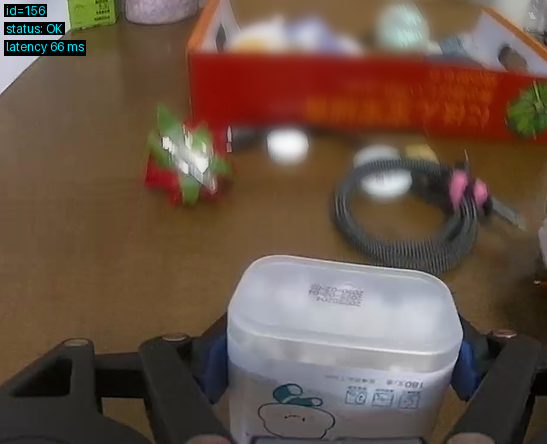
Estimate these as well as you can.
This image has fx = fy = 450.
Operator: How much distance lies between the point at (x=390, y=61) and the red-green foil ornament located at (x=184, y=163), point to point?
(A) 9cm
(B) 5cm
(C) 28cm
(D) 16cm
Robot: (D)
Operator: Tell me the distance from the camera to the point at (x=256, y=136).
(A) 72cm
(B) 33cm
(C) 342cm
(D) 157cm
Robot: (B)
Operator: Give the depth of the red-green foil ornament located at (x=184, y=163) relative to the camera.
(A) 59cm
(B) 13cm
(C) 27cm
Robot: (C)
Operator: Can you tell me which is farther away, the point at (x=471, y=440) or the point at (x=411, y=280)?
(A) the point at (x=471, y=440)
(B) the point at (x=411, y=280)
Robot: (B)
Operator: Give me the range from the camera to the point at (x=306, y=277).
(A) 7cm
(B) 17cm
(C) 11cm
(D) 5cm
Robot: (C)
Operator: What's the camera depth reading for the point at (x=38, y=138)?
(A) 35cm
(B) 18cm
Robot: (A)
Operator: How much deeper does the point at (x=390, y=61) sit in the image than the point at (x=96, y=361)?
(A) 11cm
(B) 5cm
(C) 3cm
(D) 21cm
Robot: (D)
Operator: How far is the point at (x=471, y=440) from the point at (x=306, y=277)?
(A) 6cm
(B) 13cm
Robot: (A)
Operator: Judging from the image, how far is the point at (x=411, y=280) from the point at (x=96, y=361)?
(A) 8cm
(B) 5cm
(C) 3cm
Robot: (A)
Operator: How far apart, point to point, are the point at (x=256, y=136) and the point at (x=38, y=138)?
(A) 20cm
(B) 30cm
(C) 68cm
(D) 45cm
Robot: (A)
